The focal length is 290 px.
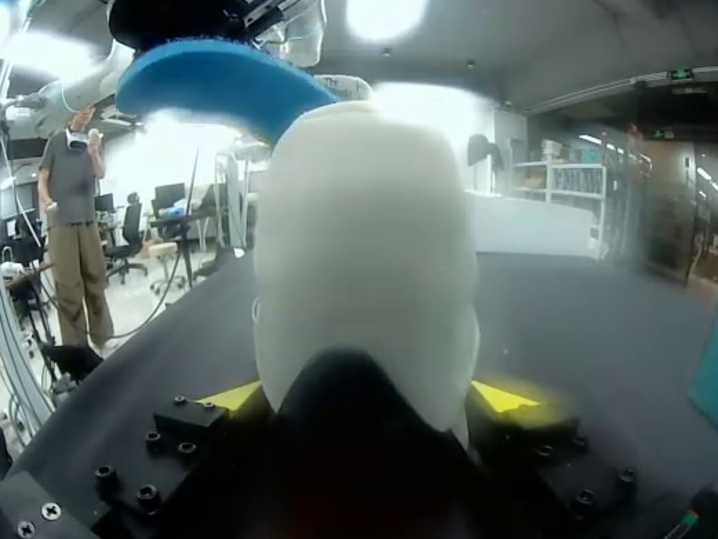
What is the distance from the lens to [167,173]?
4.06 m

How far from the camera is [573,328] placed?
19.0cm

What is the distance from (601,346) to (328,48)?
16.163 ft

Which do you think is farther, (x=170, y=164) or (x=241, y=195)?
(x=170, y=164)

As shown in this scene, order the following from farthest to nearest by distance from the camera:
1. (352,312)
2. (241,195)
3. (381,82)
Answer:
(381,82) → (241,195) → (352,312)

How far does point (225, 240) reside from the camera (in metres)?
2.16

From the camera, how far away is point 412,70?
12.983ft

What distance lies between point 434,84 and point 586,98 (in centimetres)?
249.9

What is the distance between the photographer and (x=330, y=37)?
10.577 ft

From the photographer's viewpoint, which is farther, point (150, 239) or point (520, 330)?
point (150, 239)

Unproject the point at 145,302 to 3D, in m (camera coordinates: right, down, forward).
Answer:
(-2.044, 0.285, 2.219)

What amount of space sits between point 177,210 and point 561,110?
545.7cm

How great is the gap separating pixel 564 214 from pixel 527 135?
5155mm

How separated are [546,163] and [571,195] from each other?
29.22 inches

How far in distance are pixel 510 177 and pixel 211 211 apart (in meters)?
4.73

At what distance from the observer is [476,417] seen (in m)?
0.07

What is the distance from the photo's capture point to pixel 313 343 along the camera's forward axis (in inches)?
2.55

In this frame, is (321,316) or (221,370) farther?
(221,370)

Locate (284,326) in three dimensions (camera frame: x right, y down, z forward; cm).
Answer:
(-1.8, 1.3, 6.6)

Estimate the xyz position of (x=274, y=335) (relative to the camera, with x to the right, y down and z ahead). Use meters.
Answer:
(-0.021, 0.016, 0.068)

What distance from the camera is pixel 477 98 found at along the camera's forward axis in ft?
13.68

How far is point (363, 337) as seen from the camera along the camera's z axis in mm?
64

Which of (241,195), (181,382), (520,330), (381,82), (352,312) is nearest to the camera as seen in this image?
(352,312)
